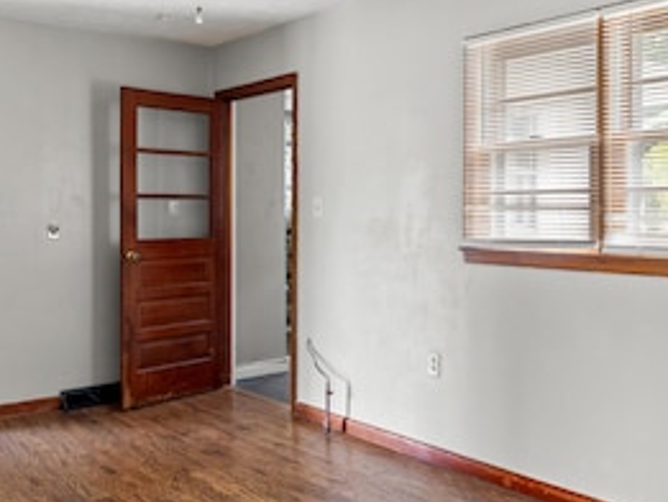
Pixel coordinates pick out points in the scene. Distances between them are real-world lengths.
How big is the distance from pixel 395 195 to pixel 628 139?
1.36 metres

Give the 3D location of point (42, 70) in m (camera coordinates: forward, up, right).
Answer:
(4.80, 1.15, -1.86)

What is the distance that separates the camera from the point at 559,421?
344 centimetres

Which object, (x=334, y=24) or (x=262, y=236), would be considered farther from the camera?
(x=262, y=236)

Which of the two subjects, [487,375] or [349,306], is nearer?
[487,375]

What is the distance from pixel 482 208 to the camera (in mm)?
3744

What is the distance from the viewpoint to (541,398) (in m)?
3.51

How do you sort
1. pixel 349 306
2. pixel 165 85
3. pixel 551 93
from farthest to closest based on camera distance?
pixel 165 85 → pixel 349 306 → pixel 551 93

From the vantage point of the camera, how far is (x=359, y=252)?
4.44m

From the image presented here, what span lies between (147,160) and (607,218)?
10.4ft

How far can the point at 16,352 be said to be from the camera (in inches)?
187

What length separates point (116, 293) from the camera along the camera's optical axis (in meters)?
5.17

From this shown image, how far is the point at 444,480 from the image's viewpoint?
376 cm

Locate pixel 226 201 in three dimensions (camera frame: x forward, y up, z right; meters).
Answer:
(5.52, 0.37, -0.78)

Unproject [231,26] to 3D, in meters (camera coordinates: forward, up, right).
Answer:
(4.97, 1.47, -0.67)

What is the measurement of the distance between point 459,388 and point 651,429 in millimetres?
990

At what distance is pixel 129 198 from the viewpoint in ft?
16.1

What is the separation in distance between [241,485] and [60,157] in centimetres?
251

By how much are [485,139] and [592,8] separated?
30.3 inches

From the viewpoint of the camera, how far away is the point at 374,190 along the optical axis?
14.1ft

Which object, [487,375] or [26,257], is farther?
[26,257]

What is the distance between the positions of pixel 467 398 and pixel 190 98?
9.15 feet

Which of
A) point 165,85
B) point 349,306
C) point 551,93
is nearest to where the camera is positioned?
point 551,93
